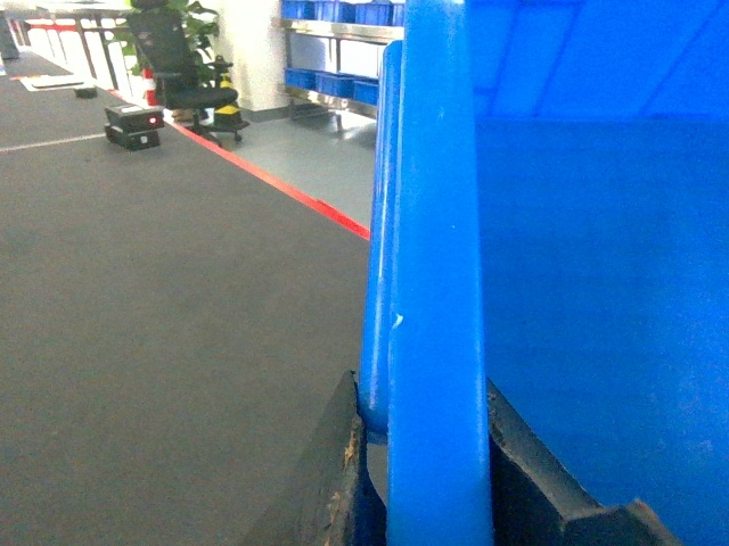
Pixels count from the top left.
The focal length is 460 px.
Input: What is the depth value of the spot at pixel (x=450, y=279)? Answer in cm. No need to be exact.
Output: roughly 8 cm
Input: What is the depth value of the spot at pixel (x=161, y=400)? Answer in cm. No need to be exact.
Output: roughly 45 cm
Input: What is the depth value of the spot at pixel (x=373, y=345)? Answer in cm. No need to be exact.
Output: roughly 9 cm
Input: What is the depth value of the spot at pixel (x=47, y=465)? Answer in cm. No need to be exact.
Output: roughly 38 cm
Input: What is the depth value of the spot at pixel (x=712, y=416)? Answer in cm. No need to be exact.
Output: roughly 23 cm
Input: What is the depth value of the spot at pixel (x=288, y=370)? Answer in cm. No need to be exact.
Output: roughly 49 cm
